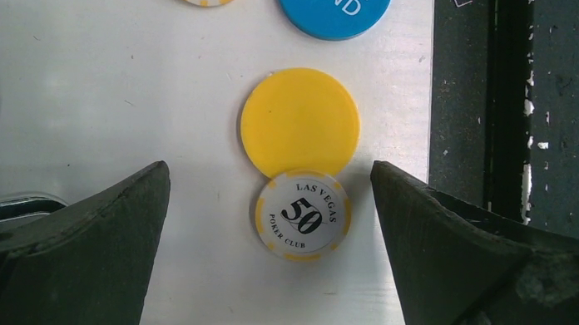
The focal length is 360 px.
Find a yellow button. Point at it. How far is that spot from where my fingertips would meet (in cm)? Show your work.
Where the fingertips would meet: at (271, 169), depth ≈ 14.9 cm
Yellow button: at (300, 113), depth ≈ 15.1 cm
Forward = object depth - fingertip depth = 15.1 - 14.9 = 0.2 cm
Right of the fingertips ≈ 1.2 cm
Down from the fingertips ≈ -2.3 cm
Total distance = √(forward² + right² + down²) = √(0.2² + 1.2² + (-2.3)²) = 2.6 cm
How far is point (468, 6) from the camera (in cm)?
16.6
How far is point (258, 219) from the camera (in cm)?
14.9
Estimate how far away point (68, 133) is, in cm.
15.4
